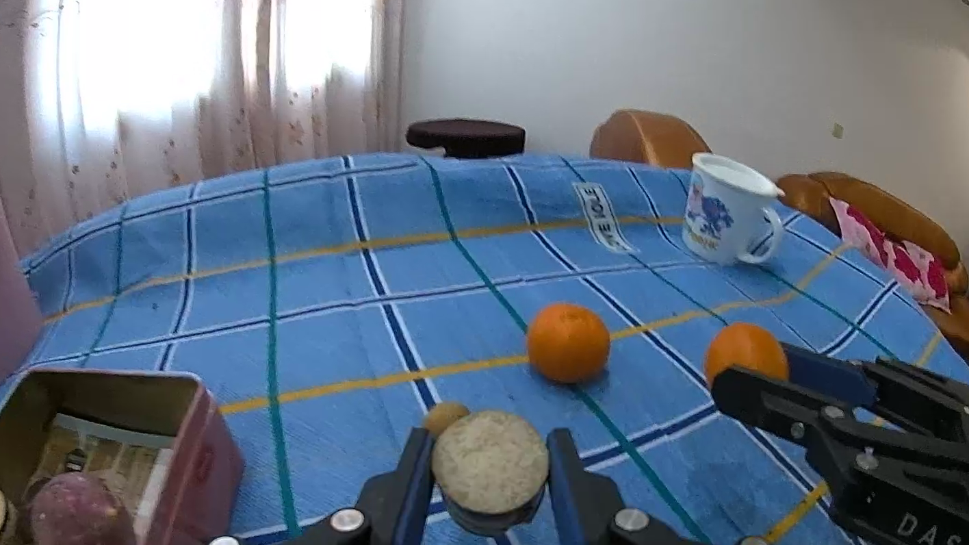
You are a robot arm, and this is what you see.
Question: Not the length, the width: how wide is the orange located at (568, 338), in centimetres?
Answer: Roughly 4.6 centimetres

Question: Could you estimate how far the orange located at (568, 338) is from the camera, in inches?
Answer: Roughly 8.5 inches

